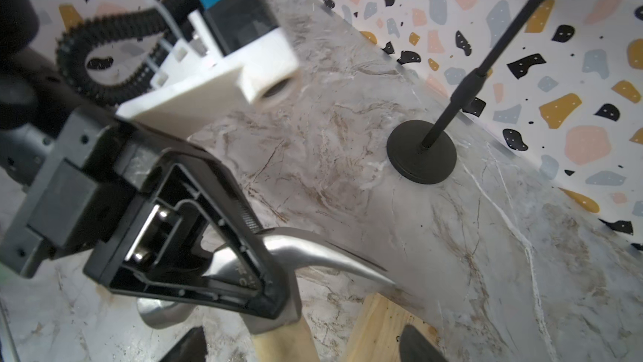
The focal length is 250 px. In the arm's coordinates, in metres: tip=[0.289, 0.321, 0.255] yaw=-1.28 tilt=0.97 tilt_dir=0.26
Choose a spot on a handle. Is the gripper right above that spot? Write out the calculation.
Handle: pixel (285, 347)
Where the gripper would land: (301, 342)
Error right in the image ≈ -0.008 m
Error up in the image ≈ -0.002 m
Image right, in the arm's axes = (cos(yaw), sin(yaw)) = (cos(-1.28), sin(-1.28)) = (0.287, -0.958)
Image up, in the arm's axes = (-sin(yaw), cos(yaw)) = (0.958, 0.287)
Move = error right * image right + error up * image up = -0.008 * (0.287, -0.958) + (-0.002) * (0.958, 0.287) = (-0.004, 0.007) m
New position = tip + move = (0.289, 0.321) + (-0.004, 0.007) = (0.285, 0.328) m
Distance to move = sqrt((-0.004)^2 + 0.007^2) = 0.008 m
Lined up (within 0.02 m)? 0.008 < 0.02, so yes
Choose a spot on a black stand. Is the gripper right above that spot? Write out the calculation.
Black stand: pixel (421, 148)
Where the gripper would land: (301, 342)
Error right in the image ≈ 0.200 m
Error up in the image ≈ 0.268 m
Image right, in the arm's axes = (cos(yaw), sin(yaw)) = (cos(-1.28), sin(-1.28)) = (0.287, -0.958)
Image up, in the arm's axes = (-sin(yaw), cos(yaw)) = (0.958, 0.287)
Move = error right * image right + error up * image up = 0.200 * (0.287, -0.958) + 0.268 * (0.958, 0.287) = (0.314, -0.115) m
New position = tip + move = (0.289, 0.321) + (0.314, -0.115) = (0.603, 0.206) m
Distance to move = sqrt(0.314^2 + (-0.115)^2) = 0.334 m
Lined up (within 0.02 m)? 0.334 >= 0.02, so no
